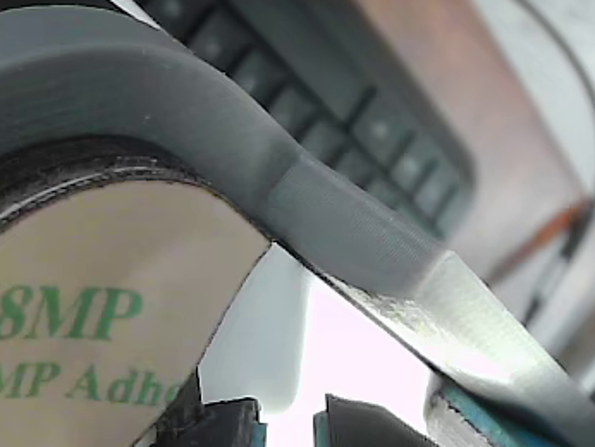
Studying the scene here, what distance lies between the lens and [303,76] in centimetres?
60.8

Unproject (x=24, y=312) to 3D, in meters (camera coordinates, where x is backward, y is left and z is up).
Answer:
(-0.100, 0.024, -0.008)

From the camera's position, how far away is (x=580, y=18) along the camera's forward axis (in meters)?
1.65

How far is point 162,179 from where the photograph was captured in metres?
0.10

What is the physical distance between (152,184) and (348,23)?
52.4 cm

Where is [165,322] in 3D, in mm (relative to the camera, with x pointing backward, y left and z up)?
(-113, 13, -9)

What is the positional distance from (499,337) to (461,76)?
600 millimetres

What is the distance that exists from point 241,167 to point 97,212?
0.02 metres

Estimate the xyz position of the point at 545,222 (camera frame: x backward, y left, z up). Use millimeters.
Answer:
(-878, -186, 0)

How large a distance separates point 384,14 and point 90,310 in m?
0.55

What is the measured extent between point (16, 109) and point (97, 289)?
0.059ft

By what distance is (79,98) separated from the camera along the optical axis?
0.10m

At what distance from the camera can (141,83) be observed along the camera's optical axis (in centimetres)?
10.6

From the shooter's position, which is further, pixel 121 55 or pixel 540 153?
pixel 540 153

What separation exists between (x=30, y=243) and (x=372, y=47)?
0.55 meters

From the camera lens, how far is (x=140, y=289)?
10.8 centimetres

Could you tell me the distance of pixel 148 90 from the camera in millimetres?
107

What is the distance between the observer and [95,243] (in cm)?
10.2

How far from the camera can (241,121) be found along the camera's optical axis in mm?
116

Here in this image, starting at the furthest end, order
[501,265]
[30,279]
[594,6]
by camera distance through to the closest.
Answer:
[594,6]
[501,265]
[30,279]

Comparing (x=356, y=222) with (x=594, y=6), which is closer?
(x=356, y=222)

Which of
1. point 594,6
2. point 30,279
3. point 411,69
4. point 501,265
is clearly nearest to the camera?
point 30,279

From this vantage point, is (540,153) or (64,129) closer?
(64,129)
